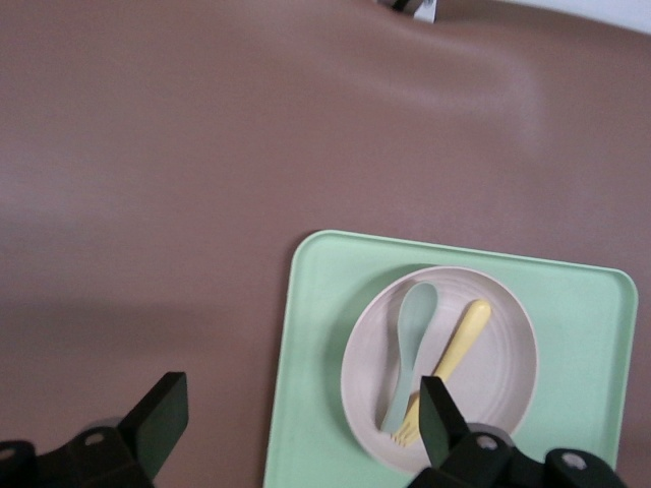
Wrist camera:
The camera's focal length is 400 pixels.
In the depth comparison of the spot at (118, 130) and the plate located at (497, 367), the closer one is the spot at (118, 130).
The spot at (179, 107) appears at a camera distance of 0.321 metres.
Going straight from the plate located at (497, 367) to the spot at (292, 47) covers 0.345 metres.
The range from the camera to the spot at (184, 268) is 0.327 metres.
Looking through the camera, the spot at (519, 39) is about 0.382 metres away.
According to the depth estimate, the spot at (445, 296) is 0.359 metres from the camera.
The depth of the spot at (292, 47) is 0.338 metres.
